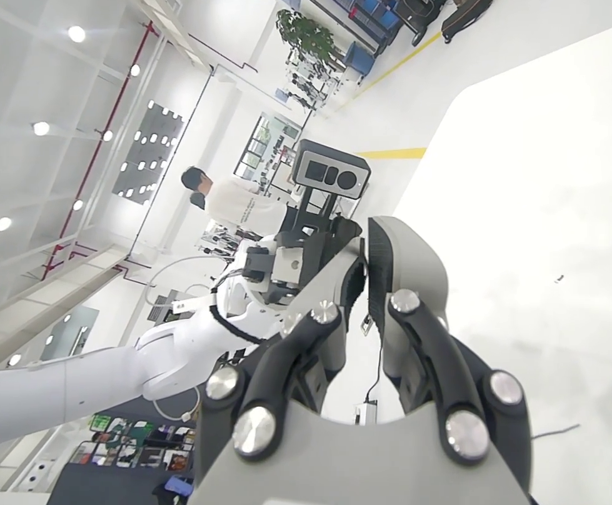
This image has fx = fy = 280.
The actual distance between pixel (376, 405) and pixel (361, 208) is close to 1.86 m.
The actual distance between pixel (259, 102) and pixel (412, 24) is close to 4.30 m.
Of the two, pixel (412, 24) and pixel (376, 405), the one nearest the camera is pixel (376, 405).
When pixel (361, 208) and pixel (397, 29) are compared by camera distance, the farther is pixel (397, 29).
Along the camera's viewing axis, pixel (259, 102) is 6.62 m out.
From the viewpoint of this photo, pixel (255, 33) is 6.05 m away.
The Euclidean distance from pixel (255, 33) to pixel (364, 406) measures 7.31 m.
The camera is separated from pixel (364, 406) by 1.45 m.
